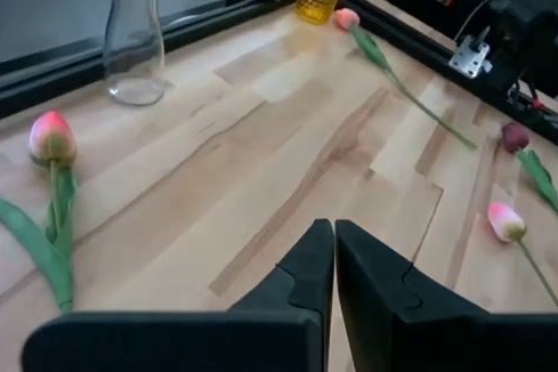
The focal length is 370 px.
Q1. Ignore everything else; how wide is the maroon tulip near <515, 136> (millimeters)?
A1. Approx. 40 millimeters

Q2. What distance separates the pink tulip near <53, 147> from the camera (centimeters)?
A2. Approx. 27.8 centimeters

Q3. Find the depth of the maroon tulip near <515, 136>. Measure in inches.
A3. Approx. 21.1 inches

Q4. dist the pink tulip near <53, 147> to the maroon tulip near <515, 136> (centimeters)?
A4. Approx. 56.3 centimeters

